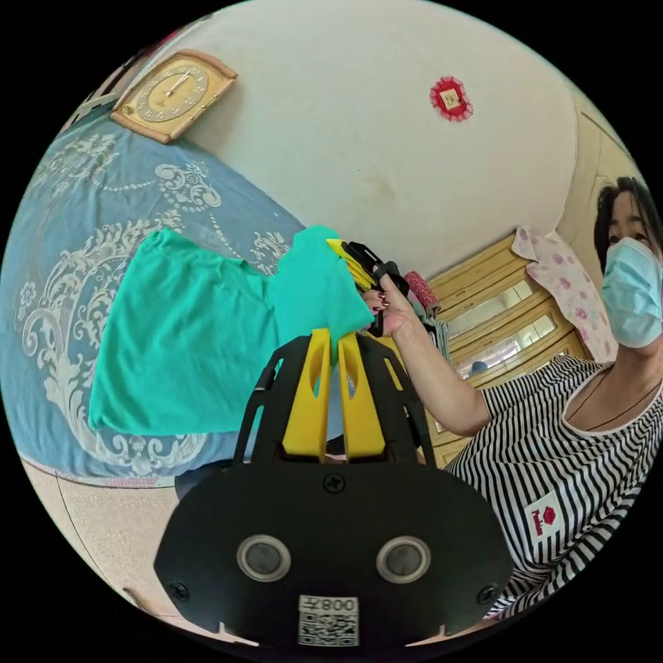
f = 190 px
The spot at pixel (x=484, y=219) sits 150 centimeters from the camera.
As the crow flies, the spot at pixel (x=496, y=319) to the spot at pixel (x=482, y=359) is 50 centimeters.
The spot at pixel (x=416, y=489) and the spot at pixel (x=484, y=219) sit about 257 centimeters from each other.
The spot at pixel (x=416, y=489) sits 4 centimeters from the camera.
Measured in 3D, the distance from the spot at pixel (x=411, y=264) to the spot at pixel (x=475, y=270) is 90 centimeters.
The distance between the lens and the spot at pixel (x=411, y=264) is 201 centimeters.
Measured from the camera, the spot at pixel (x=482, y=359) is 182 centimeters away.
